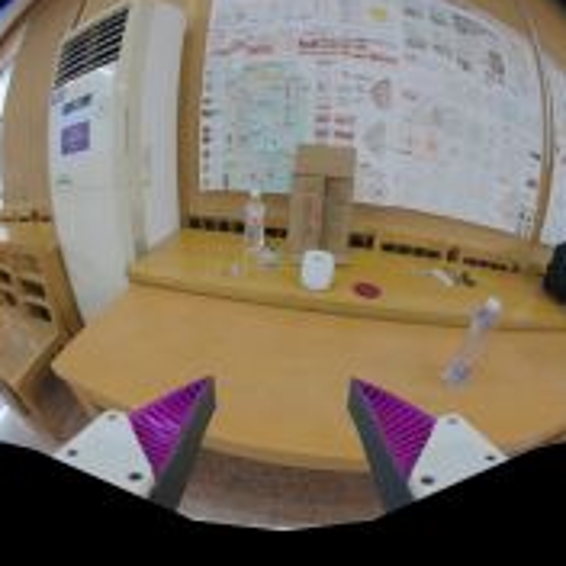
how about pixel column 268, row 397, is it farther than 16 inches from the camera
yes
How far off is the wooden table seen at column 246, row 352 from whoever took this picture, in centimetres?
The depth is 65.7 centimetres.
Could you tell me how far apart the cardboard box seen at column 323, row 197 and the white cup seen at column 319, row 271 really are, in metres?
roughly 0.349 metres
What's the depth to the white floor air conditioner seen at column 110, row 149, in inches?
I'd estimate 28.7 inches.
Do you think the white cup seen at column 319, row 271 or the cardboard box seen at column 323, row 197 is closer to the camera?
The white cup is closer.
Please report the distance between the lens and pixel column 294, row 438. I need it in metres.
The camera is 0.456 metres from pixel column 294, row 438.
